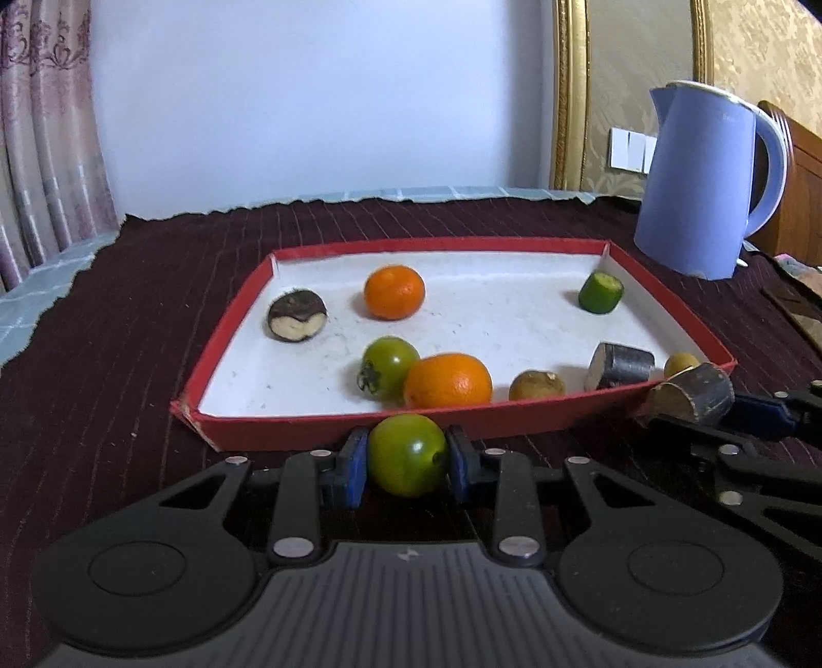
(1) What does the orange located at [395, 291] measure across? No need to be exact.
Solution: 4 cm.
(2) what is distance of the green tomato located at [406, 446] to the camera
No need to be exact.
Solution: 13 cm.
